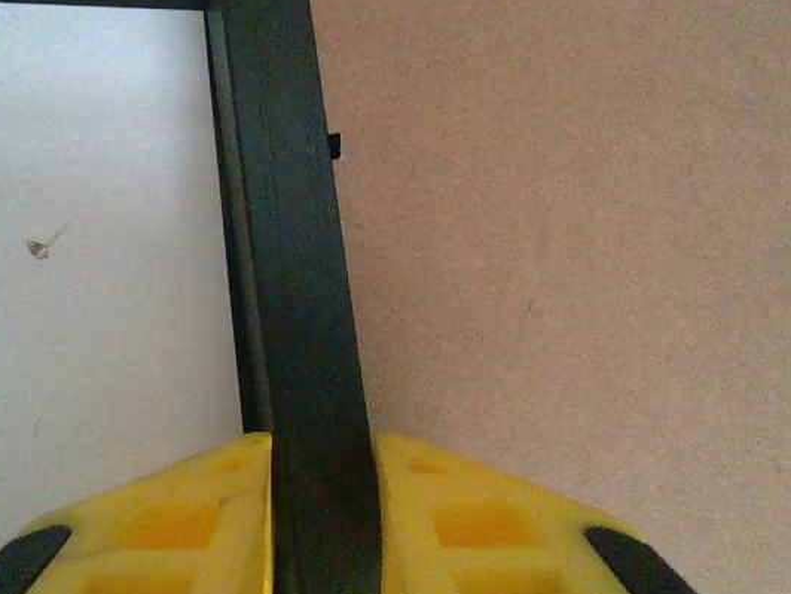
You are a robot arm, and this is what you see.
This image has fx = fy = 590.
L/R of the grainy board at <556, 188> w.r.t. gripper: right
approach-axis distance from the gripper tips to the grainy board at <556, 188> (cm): 4.9
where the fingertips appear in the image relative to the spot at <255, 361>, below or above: below
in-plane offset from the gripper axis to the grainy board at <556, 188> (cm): 5.0 right, then 2.9 up
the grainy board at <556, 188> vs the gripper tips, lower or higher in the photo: higher
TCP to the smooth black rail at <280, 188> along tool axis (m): 0.018
